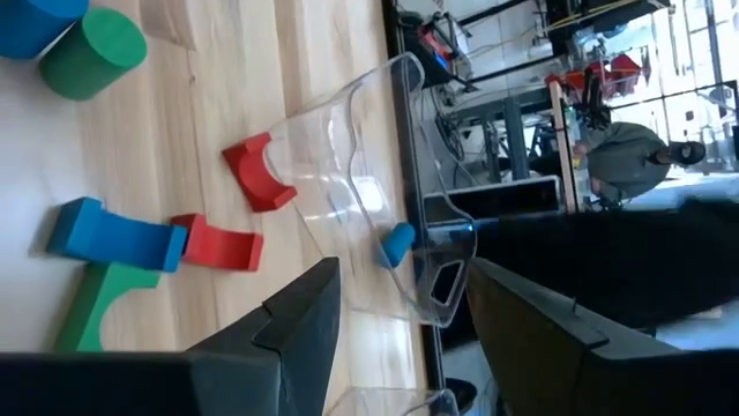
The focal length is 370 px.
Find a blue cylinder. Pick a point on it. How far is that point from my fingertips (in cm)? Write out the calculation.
Where the fingertips would meet: pixel (415, 273), depth: about 10.9 cm
Blue cylinder: pixel (398, 240), depth: about 47.0 cm
Forward = object depth - fingertip depth = 47.0 - 10.9 = 36.1 cm
Right of the fingertips: about 1.4 cm
Down from the fingertips: about 2.1 cm
Distance = sqrt(forward^2 + right^2 + down^2) = sqrt(36.1^2 + 1.4^2 + 2.1^2) = 36.2 cm
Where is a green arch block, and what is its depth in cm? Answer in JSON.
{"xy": [111, 279], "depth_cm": 20.4}
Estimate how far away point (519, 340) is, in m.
0.08
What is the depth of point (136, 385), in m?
0.04
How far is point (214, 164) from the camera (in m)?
0.30
